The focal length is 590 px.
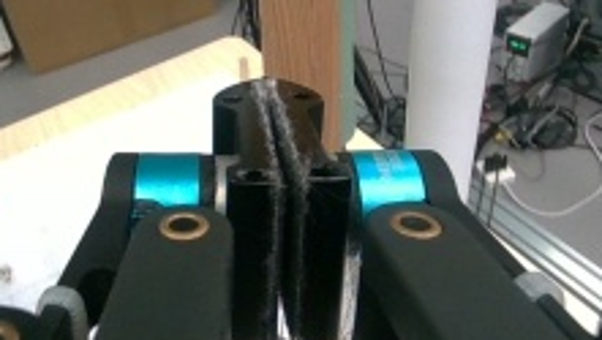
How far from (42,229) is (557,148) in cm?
134.7

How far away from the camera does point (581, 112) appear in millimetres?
1673

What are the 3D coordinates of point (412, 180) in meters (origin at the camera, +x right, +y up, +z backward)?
(0.015, -0.001, -0.089)

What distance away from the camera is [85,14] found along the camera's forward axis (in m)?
1.95

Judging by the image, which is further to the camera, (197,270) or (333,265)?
(333,265)

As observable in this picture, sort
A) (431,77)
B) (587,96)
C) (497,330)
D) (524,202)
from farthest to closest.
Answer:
(587,96), (524,202), (431,77), (497,330)

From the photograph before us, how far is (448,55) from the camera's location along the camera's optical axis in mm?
152

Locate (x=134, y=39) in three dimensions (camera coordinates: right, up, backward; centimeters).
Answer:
(-61.8, 48.4, -210.7)

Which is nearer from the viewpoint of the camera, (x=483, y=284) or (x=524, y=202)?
(x=483, y=284)

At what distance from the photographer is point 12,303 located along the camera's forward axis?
519mm

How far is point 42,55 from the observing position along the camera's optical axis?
195.4 cm

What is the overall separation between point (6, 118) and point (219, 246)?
1.98 m

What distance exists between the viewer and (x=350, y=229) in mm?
85

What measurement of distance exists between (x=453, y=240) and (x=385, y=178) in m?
0.02

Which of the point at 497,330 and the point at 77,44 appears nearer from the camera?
the point at 497,330

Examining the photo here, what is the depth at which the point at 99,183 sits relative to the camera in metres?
0.63

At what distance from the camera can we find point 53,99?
186.4cm

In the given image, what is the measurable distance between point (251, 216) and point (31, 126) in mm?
736

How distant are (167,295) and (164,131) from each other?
0.65 metres

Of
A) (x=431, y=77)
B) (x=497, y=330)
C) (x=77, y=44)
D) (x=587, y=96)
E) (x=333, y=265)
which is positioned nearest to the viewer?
(x=497, y=330)

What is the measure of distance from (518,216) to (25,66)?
1661mm

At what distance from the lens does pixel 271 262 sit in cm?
8.5

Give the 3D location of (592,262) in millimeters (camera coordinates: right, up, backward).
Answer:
(588, -184, -1359)
